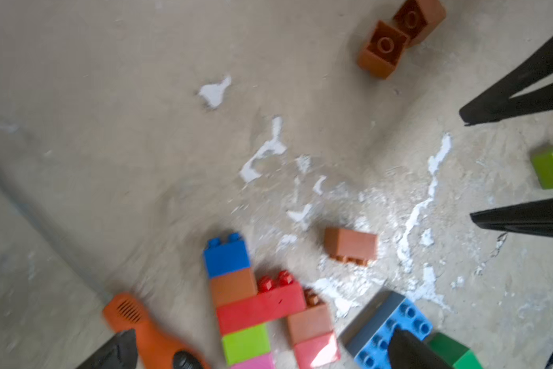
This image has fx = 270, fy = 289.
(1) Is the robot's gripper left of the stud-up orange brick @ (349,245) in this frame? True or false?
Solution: true
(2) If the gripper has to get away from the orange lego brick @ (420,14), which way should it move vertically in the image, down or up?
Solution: down
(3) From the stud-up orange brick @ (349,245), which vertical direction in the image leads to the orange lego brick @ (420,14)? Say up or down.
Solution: up
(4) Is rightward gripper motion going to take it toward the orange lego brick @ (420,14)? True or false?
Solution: true
